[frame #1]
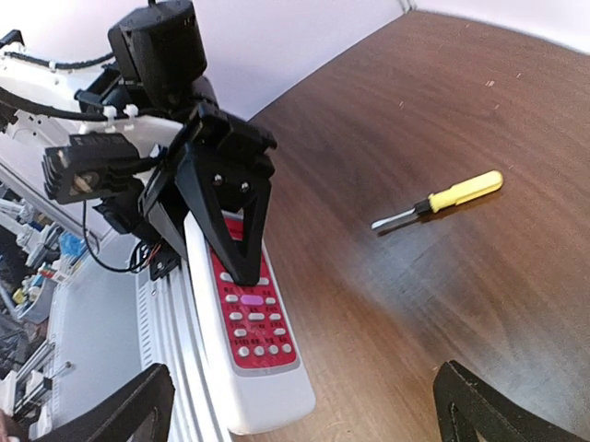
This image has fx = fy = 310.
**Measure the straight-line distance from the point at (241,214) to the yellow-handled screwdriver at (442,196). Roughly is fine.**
roughly 21 centimeters

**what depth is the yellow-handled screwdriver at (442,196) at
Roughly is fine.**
It's about 29 centimeters away.

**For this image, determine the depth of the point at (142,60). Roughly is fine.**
Estimated at 18 centimeters.

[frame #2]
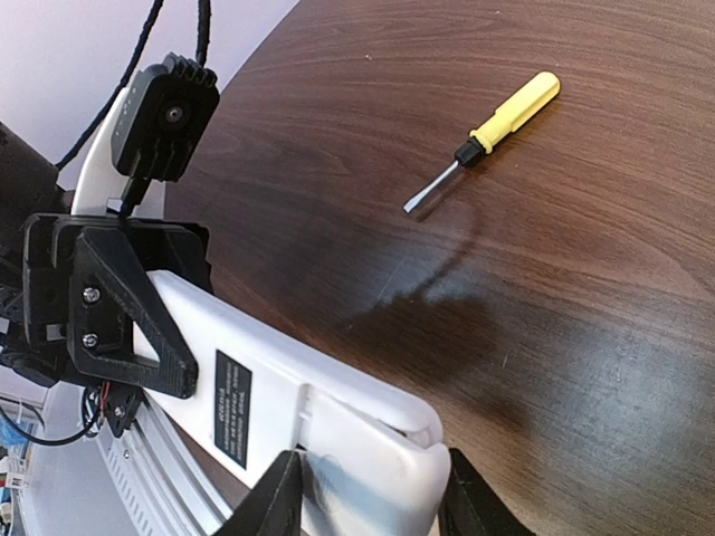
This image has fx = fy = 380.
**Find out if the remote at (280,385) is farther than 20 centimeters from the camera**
no

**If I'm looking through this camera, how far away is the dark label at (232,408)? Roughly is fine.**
Looks like 10 centimeters.

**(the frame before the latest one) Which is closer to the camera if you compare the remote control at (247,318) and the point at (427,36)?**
The remote control at (247,318) is the nearer one.

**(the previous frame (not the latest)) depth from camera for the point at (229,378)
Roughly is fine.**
Roughly 13 centimeters from the viewpoint.

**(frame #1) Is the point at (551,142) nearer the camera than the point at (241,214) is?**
no

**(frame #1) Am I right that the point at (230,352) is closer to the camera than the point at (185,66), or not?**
yes

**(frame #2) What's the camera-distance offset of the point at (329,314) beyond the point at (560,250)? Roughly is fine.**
The point at (329,314) sits 6 centimeters further back.

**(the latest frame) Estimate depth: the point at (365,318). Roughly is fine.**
Somewhere near 24 centimeters.

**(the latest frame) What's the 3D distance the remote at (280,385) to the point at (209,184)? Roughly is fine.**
It comes to 38 centimeters.

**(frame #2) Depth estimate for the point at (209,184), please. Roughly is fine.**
Roughly 41 centimeters.

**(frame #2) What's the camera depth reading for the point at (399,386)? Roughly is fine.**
Approximately 21 centimeters.

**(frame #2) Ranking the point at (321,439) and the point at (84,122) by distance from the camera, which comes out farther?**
That would be the point at (84,122).

